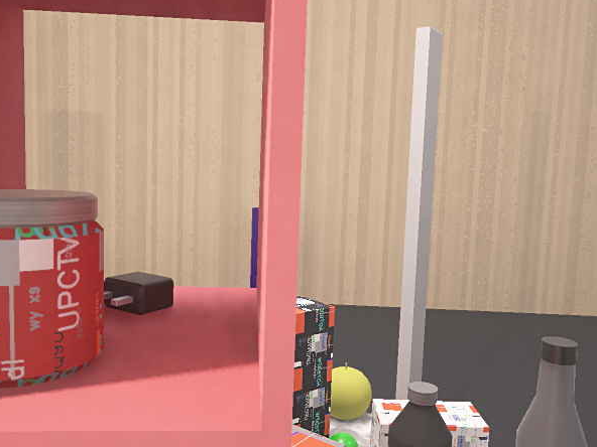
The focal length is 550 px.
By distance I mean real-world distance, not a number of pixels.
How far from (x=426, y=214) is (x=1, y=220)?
5.543 feet

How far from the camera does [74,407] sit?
25.5 centimetres

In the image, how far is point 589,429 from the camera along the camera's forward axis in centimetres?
221.8

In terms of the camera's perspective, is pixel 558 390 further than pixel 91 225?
Yes

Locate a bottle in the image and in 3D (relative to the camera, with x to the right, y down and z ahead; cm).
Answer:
(420, 429), at (12.1, 20.6, 55.1)

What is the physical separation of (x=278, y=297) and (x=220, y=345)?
5.14 inches

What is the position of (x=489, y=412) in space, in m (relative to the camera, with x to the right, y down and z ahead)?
(0.808, 0.800, 2.339)

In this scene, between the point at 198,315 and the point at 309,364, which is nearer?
the point at 198,315

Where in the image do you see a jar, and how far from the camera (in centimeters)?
[33, 285], 26.8 centimeters

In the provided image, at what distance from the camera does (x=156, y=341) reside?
351 mm

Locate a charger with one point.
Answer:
(138, 292)

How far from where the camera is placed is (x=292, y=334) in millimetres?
235

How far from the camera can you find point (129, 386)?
0.28 metres

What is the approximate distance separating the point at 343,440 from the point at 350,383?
129 millimetres

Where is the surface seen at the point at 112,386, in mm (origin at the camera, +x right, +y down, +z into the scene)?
(-95, 83, 280)

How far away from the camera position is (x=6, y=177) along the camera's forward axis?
1.473 ft

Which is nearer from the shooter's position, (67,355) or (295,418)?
(67,355)

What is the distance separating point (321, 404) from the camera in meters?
0.71

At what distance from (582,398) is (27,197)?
2792mm

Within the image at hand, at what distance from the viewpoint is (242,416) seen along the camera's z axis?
0.828 feet
